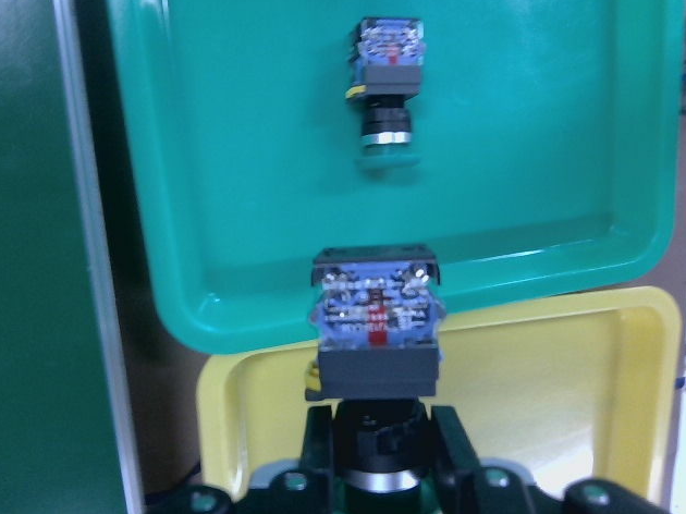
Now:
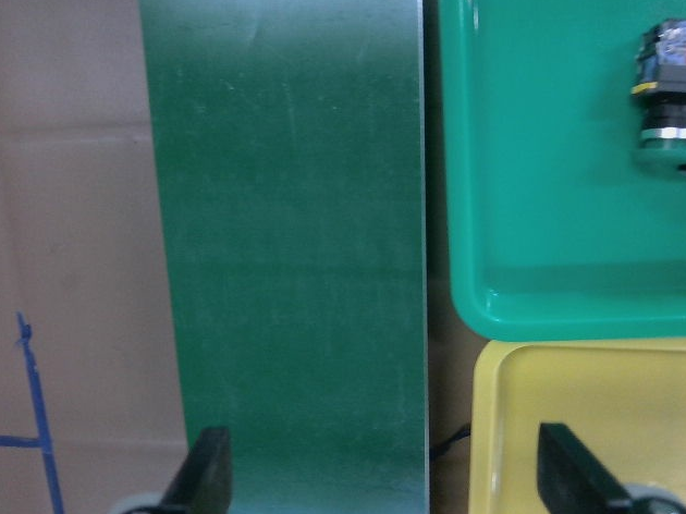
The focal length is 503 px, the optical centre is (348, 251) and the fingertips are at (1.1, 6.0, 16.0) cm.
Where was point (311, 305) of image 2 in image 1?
out of view
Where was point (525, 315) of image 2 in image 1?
[247, 320]
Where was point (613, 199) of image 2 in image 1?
[342, 205]
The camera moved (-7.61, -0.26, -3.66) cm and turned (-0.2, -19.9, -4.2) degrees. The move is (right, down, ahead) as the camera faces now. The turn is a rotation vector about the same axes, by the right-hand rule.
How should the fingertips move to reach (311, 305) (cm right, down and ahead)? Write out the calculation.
Same point in image 1: out of view, so can't triangulate
Estimated depth ≈ 28.9 cm
Right of the camera = (x - centre x) × depth / focal length = (311 - 348) × 28.9 / 503 = -2.1 cm
Down from the camera = (y - centre y) × depth / focal length = (305 - 251) × 28.9 / 503 = 3.1 cm
From the fingertips = (right, down, depth) - fingertips = (-2.1, 3.1, 28.9) - (1.1, 6.0, 16.0) = (-3.2, -2.9, 12.9) cm
Would closing now pinch that exact spot? no
